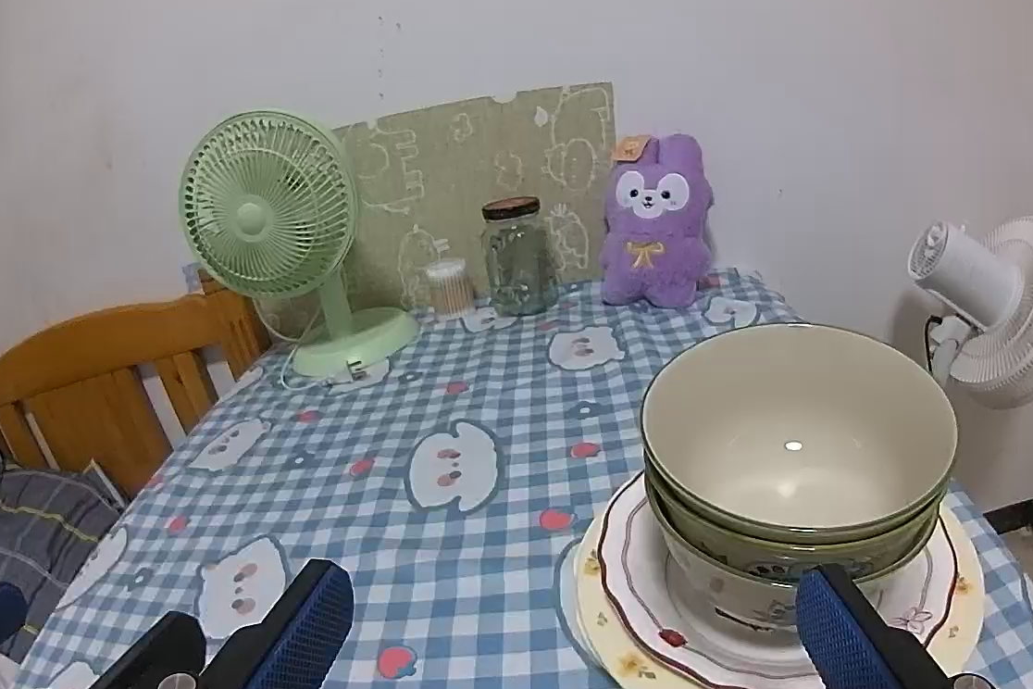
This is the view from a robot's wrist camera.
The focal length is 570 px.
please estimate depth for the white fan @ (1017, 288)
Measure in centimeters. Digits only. 58.3
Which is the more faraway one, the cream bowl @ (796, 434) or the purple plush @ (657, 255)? purple plush
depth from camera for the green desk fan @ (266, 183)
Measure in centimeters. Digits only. 48.0
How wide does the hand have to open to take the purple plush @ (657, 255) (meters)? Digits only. 0.119
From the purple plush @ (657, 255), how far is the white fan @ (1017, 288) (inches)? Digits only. 19.8
